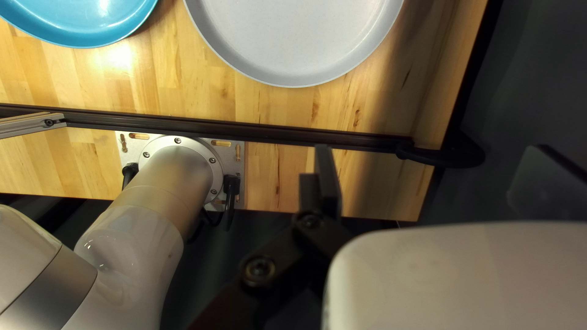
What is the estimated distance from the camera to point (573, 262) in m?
0.07

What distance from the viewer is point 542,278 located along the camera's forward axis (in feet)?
0.21

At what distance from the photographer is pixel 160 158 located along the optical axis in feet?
1.39

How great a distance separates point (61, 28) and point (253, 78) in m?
0.24

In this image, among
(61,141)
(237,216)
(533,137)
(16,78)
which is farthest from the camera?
(237,216)

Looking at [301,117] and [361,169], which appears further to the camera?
[361,169]

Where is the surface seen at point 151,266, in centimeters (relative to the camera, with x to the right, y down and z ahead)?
(-12.8, 9.5, 29.9)

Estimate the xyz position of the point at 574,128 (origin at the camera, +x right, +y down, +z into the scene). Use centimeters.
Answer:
(29.4, -3.6, 33.6)

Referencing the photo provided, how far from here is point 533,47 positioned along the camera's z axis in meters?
0.39

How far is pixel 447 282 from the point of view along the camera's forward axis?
0.07 metres

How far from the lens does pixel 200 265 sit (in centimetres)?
60.5

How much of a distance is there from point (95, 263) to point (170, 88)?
0.812ft

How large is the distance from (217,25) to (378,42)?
19.3 centimetres

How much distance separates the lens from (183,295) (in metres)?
0.57

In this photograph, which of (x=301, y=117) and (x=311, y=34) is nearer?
(x=311, y=34)

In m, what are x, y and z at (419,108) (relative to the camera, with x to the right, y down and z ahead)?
(0.175, -0.075, 0.440)

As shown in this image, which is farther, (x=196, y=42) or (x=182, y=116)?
(x=182, y=116)

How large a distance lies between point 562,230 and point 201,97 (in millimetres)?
424

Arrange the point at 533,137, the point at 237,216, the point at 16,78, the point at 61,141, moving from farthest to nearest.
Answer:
the point at 237,216
the point at 61,141
the point at 16,78
the point at 533,137

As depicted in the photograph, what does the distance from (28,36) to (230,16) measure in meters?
0.26

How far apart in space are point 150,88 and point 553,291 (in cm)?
46.3

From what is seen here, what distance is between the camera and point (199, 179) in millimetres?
427

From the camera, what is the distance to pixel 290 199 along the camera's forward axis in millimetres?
518
